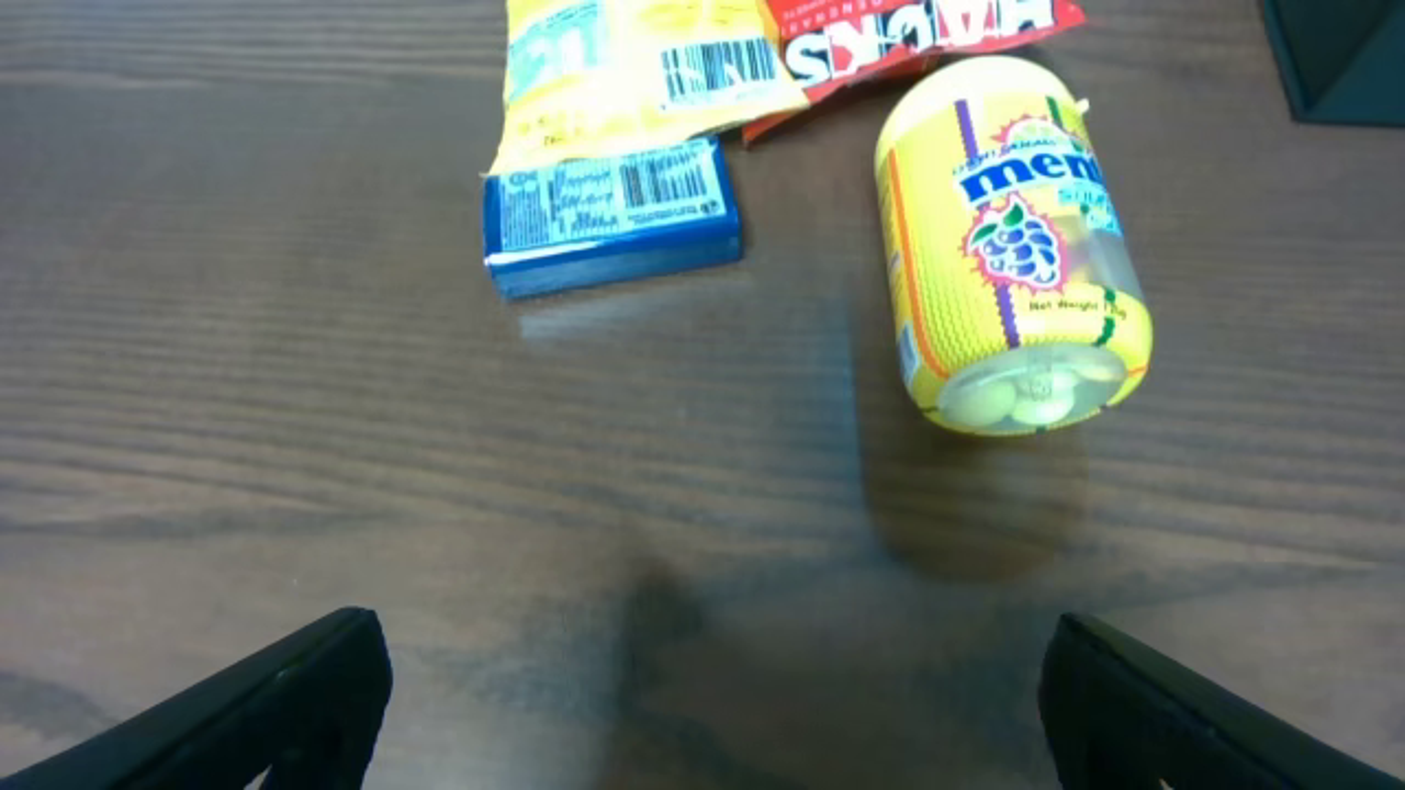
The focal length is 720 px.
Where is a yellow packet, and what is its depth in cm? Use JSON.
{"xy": [637, 73], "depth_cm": 23.5}
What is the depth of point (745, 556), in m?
0.185
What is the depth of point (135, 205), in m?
0.265
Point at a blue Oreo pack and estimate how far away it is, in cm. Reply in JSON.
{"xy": [617, 218], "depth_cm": 21.4}
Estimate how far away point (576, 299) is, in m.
0.228
